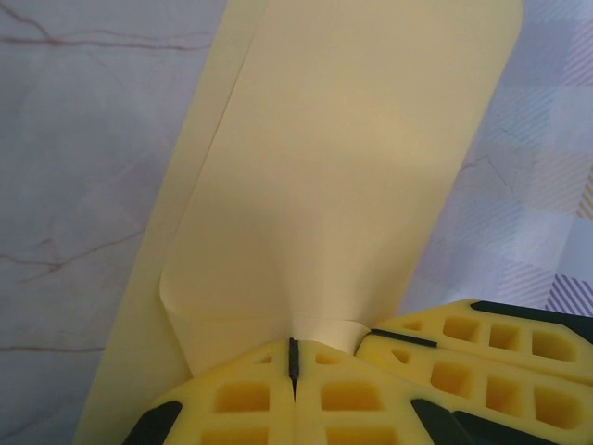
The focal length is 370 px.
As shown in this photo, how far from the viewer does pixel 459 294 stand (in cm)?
19.2

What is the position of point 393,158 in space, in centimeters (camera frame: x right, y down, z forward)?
(3.0, -1.9, 10.6)

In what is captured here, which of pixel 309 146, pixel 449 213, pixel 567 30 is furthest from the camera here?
pixel 567 30

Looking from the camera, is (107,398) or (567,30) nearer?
(107,398)

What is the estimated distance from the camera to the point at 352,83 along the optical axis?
0.279ft

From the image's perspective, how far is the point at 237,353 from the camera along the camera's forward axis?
8.1cm

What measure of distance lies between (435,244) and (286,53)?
0.108 meters

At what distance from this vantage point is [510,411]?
89mm

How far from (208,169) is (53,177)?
0.078 feet

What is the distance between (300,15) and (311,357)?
7.0cm

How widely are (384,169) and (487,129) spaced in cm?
8.3

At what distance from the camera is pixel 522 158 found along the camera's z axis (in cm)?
20.9

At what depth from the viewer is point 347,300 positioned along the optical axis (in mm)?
109

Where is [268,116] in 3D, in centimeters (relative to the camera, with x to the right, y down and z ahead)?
(-0.4, -2.1, 7.0)

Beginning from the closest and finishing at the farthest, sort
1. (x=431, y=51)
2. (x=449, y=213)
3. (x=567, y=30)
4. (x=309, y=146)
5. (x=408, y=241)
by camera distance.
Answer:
(x=309, y=146) < (x=431, y=51) < (x=408, y=241) < (x=449, y=213) < (x=567, y=30)

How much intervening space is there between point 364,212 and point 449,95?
0.178 ft

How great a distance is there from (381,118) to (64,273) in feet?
0.264

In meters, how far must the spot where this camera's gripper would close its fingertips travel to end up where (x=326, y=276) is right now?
0.023

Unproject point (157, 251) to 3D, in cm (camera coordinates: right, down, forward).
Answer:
(-2.3, 0.5, 6.1)

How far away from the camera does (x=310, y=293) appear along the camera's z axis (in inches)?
3.72

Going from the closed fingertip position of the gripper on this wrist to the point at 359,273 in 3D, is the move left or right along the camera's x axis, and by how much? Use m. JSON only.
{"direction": "right", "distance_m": 0.020}

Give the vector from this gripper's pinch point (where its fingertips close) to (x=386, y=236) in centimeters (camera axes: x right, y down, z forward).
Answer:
(3.0, -3.1, 2.3)

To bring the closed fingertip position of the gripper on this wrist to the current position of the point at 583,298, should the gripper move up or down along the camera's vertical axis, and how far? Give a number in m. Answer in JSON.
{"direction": "down", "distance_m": 0.069}

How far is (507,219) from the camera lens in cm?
22.1

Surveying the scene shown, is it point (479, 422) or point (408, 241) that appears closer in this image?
point (479, 422)

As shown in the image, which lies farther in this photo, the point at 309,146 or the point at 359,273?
the point at 359,273

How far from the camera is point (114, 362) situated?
0.200 ft
